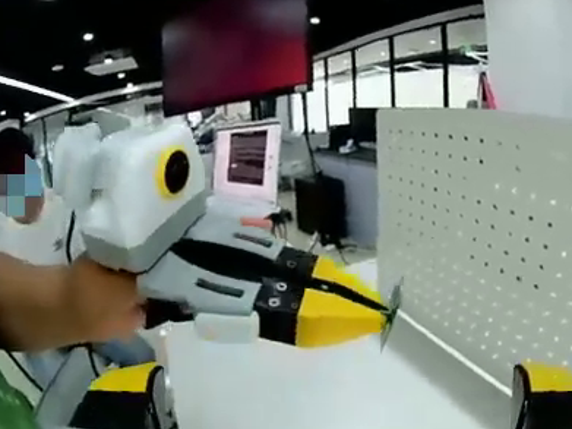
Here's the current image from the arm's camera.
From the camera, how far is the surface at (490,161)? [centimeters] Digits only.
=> 30.0
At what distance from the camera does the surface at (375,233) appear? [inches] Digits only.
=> 94.4
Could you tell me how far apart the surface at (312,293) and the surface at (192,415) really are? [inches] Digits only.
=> 14.0
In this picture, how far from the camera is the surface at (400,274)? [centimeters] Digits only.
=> 50.9
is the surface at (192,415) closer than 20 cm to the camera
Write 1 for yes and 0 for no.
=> 0
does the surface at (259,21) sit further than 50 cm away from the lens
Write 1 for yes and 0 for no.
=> 1
